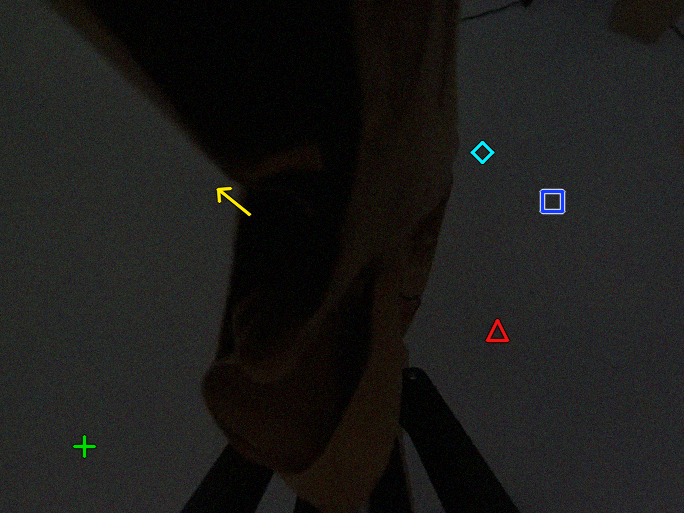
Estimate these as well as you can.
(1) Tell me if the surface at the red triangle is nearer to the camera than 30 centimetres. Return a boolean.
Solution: false
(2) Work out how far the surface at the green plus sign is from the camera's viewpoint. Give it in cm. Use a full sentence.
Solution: From the viewpoint of this photo, the surface at the green plus sign is 74.1 centimetres away.
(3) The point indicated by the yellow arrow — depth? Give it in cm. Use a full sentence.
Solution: Looking through the camera, the point indicated by the yellow arrow is about 92.1 centimetres away.
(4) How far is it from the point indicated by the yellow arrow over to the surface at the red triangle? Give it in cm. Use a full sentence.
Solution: Measured point to point, the point indicated by the yellow arrow and the surface at the red triangle are 103.5 centimetres apart.
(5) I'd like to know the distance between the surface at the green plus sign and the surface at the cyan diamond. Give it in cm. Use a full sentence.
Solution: The distance from the surface at the green plus sign to the surface at the cyan diamond is 159.0 centimetres.
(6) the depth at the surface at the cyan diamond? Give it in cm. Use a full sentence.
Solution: From the viewpoint of this photo, the surface at the cyan diamond is 88.7 centimetres away.
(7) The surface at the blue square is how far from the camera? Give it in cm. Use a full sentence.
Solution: Looking through the camera, the surface at the blue square is about 82.7 centimetres away.
